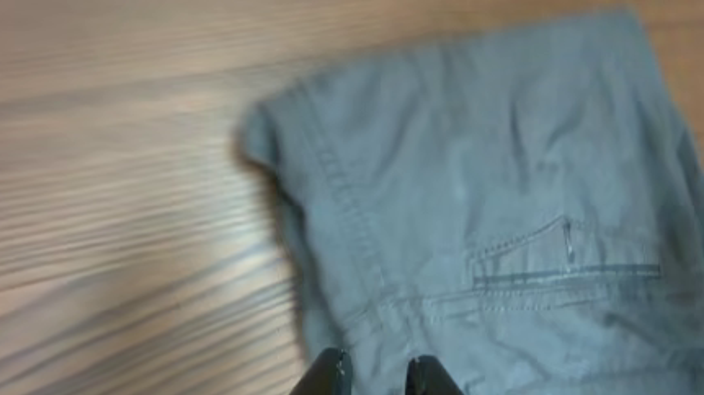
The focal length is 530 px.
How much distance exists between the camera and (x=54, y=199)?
262 mm

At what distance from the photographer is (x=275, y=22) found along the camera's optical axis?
30.4 centimetres

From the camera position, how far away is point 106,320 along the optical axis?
0.857 feet

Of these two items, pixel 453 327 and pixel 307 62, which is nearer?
pixel 453 327

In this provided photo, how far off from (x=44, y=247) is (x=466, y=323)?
0.20 meters

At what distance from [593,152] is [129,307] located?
256 mm

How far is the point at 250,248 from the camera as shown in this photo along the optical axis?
0.28 meters

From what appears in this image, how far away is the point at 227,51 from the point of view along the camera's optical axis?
29.5 centimetres

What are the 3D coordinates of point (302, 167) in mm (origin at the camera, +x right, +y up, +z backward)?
(-22, 14, -249)

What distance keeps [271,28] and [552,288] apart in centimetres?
21.0

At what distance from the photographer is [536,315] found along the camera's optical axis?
26.9cm

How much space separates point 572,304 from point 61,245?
25.7cm

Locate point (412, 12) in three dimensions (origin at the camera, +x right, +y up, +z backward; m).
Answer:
(0.038, 0.117, -0.330)

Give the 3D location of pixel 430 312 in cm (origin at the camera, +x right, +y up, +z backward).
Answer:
(3.8, -5.5, -25.6)

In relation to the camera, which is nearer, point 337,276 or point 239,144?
point 337,276

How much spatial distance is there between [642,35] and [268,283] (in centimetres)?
27.2

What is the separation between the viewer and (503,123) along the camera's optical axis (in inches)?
10.92

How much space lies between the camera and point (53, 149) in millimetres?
265

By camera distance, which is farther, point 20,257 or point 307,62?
point 307,62

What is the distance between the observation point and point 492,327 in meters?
0.26

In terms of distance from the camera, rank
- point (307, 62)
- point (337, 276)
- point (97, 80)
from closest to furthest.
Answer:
point (337, 276)
point (97, 80)
point (307, 62)

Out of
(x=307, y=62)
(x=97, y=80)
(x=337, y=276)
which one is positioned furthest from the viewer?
(x=307, y=62)
